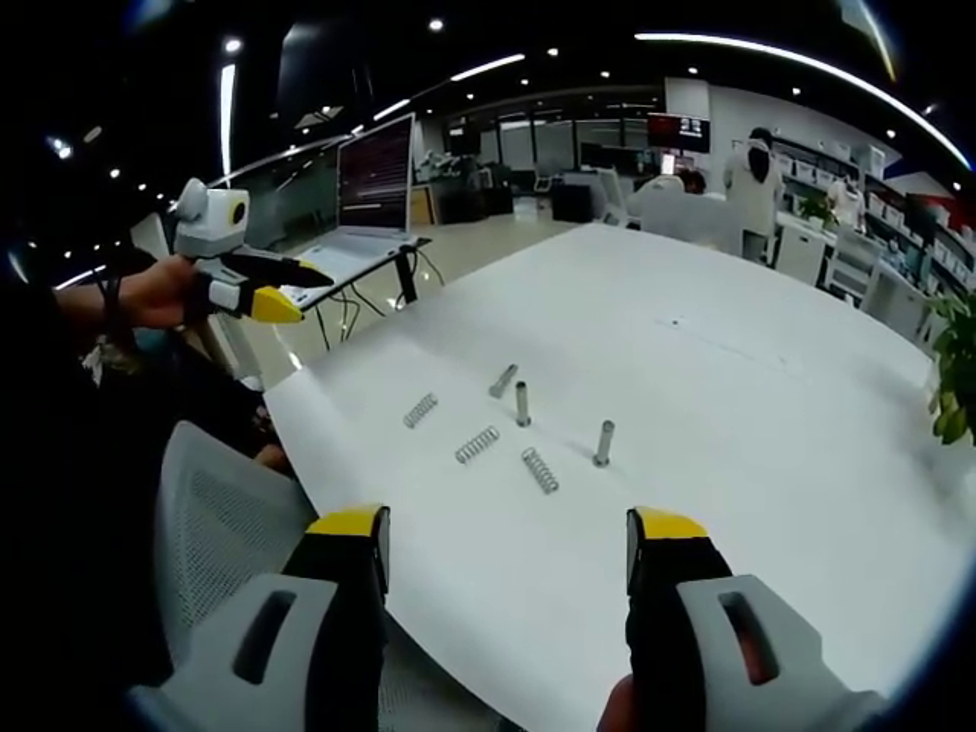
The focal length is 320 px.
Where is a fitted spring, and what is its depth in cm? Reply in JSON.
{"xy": [485, 438], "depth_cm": 35.9}
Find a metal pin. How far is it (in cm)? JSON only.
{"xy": [601, 458], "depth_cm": 30.8}
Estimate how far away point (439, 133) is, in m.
4.664
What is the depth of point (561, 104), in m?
3.965
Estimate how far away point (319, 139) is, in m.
3.953
